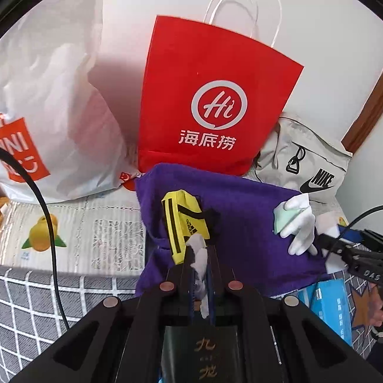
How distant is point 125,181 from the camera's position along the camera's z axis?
305 millimetres

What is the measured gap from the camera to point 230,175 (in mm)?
366

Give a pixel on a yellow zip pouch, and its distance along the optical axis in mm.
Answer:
[183, 218], 244 mm

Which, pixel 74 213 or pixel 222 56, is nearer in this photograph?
pixel 222 56

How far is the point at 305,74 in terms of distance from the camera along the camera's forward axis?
12.53 inches

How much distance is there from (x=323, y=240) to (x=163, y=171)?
10.45 inches

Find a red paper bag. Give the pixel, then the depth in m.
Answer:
[216,103], 0.243 m

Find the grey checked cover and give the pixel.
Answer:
[10,309]

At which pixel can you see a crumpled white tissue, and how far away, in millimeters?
(199, 250), 109 millimeters

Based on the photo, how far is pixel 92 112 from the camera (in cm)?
18.0

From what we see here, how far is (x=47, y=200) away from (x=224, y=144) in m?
0.316

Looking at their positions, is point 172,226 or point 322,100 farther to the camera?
point 322,100

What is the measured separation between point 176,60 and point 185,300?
0.246 m

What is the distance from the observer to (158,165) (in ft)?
0.990

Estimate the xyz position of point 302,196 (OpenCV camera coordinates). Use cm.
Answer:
(22.2, 0.7, 31.3)

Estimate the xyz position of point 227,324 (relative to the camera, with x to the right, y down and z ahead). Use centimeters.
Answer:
(1.4, 5.3, 5.8)

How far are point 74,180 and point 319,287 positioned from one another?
1.306 ft

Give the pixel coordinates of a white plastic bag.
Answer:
[40, 103]

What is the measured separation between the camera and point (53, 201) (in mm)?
231

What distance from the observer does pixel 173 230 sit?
8.74 inches

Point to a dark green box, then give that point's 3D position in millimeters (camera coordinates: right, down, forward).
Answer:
(202, 353), at (8, 154, 120)

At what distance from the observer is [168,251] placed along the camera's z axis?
22.0 centimetres
